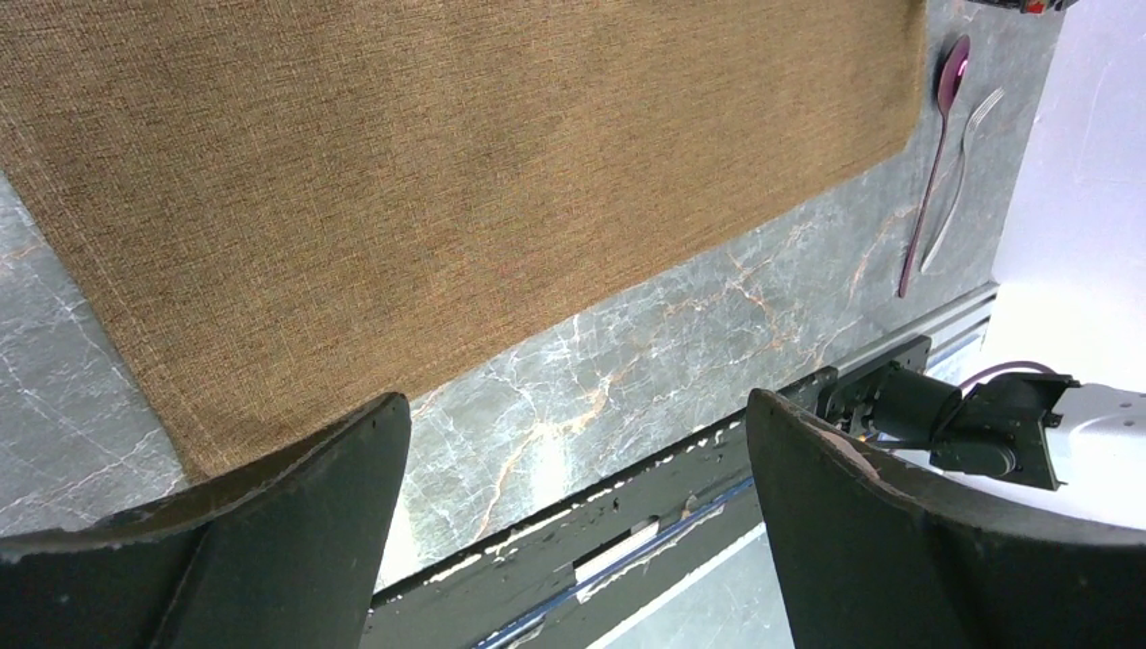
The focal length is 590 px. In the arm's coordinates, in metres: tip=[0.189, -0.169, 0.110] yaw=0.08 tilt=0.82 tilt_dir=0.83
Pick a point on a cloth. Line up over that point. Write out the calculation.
Cloth: pixel (475, 176)
Spot straight below the gripper: (411, 303)
Gap right in the picture ≈ 0.029 m
Gap up in the picture ≈ 0.046 m
Picture right, in the arm's axes = (cos(yaw), sin(yaw)) = (cos(0.08), sin(0.08)) = (0.997, 0.080)
Picture up, in the arm's axes = (-sin(yaw), cos(yaw)) = (-0.080, 0.997)
Move = gap right × picture right + gap up × picture up = 0.029 × (0.997, 0.080) + 0.046 × (-0.080, 0.997) = (0.025, 0.048) m
New position = tip + move = (0.189, -0.169) + (0.025, 0.048) = (0.214, -0.121) m
Length of the move = √(0.025² + 0.048²) = 0.054 m
Lined up already (within 0.02 m)? 0.054 ≥ 0.02, so no
